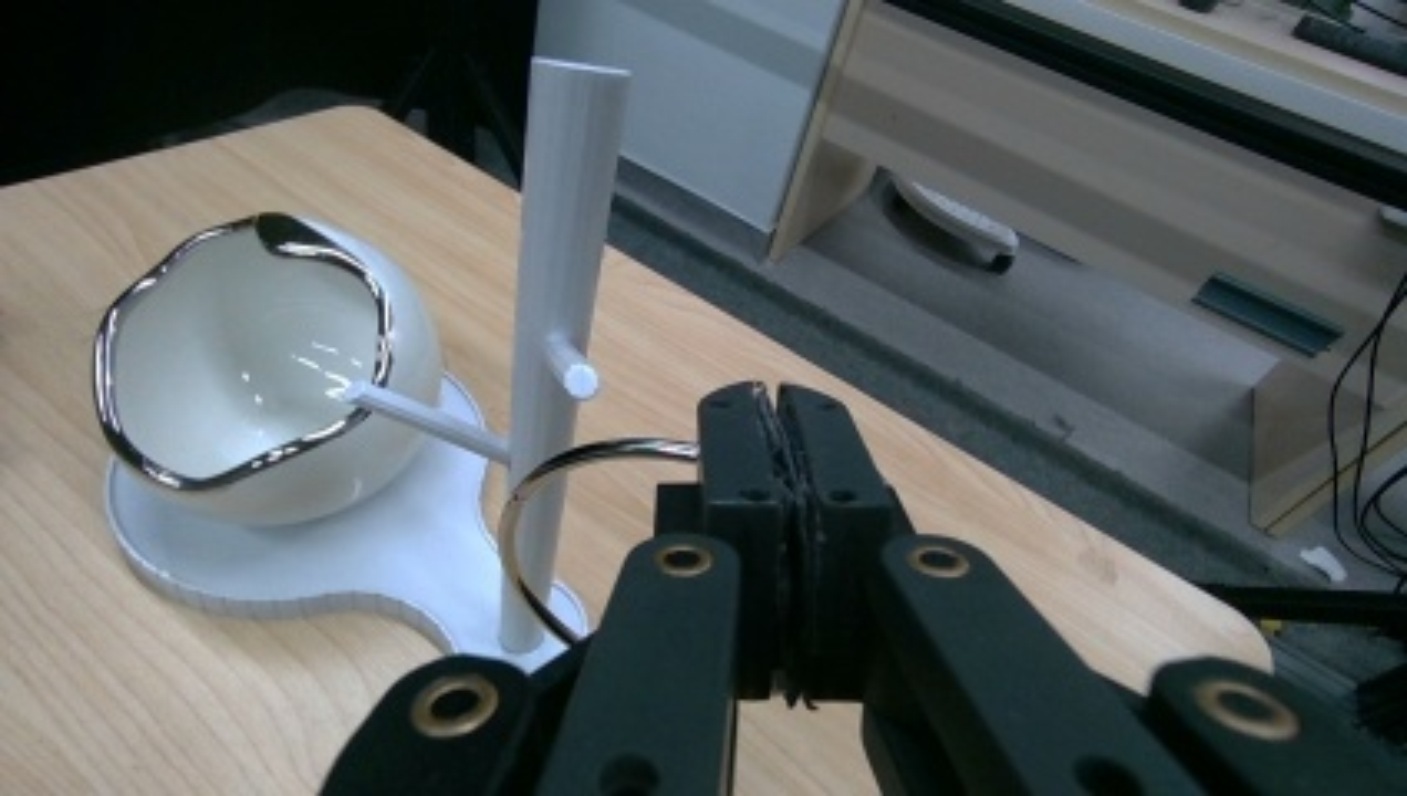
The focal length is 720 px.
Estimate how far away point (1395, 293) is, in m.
1.126
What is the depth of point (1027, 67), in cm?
123.5
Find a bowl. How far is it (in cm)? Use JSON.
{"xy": [277, 313], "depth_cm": 34.0}
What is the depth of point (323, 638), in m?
0.306
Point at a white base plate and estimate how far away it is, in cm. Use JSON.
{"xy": [396, 555], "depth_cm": 32.6}
